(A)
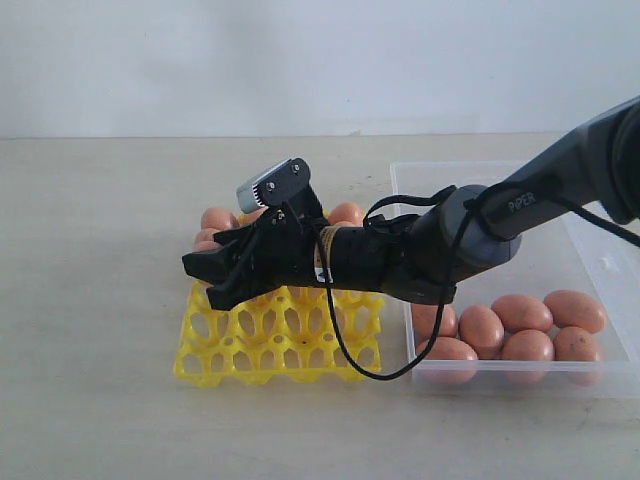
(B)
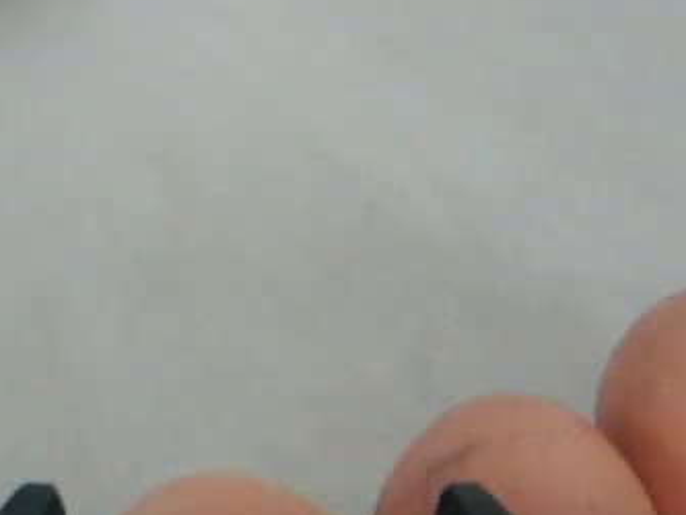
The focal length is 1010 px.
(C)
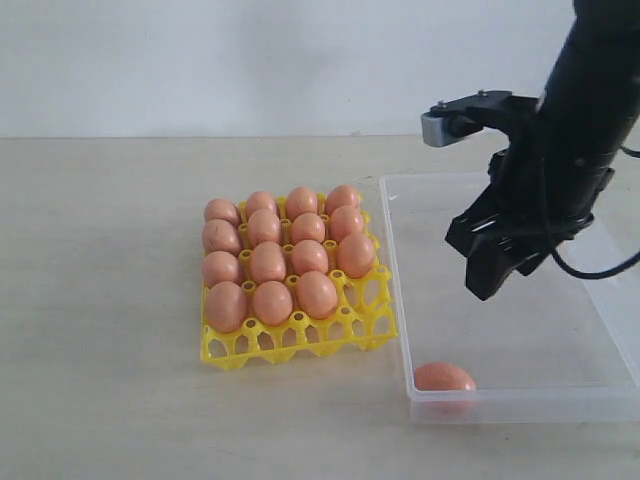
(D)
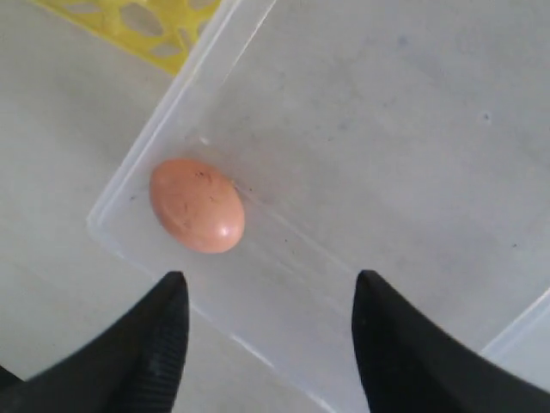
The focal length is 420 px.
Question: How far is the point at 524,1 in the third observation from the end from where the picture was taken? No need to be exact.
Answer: Roughly 428 millimeters from the viewpoint.

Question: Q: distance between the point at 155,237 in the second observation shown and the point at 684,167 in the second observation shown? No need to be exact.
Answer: Estimated: 166 millimeters.

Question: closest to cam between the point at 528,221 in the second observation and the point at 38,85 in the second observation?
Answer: It's the point at 528,221 in the second observation.

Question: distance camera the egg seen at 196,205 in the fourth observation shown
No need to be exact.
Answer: It's about 208 millimeters away.

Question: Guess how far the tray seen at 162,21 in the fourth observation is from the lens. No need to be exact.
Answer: 238 millimeters.

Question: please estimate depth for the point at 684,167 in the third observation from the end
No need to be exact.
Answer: I'd say 313 millimeters.

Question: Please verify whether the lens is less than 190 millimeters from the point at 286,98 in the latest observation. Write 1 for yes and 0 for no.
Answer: 0

